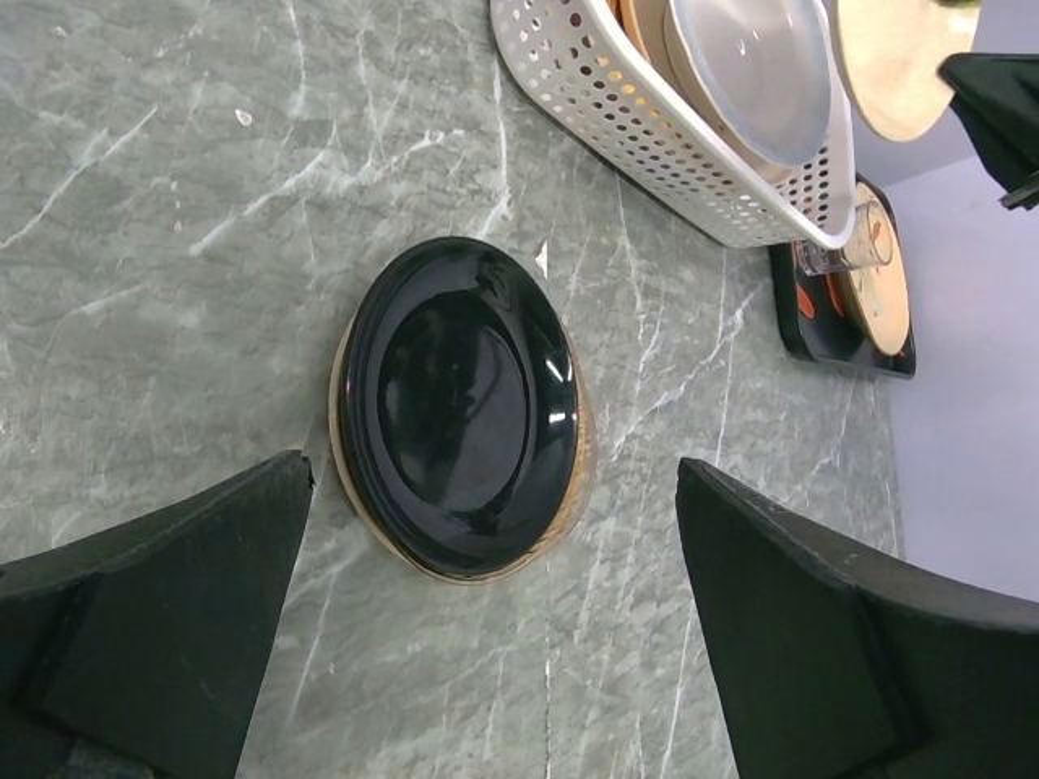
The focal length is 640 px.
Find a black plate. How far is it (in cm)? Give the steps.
Pixel: (456, 382)
Edges: (458, 237), (458, 575)
Size in the image = 575 - 237 = 338 px
Physical size ≈ 14.7 cm
Depth = focal length * physical size / size in the image = 640 * 14.7 / 338 = 27.8 cm
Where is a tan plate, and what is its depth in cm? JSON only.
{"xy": [893, 41], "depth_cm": 33.9}
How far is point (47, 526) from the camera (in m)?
0.202
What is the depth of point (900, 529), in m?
0.738
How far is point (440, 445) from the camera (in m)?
0.290
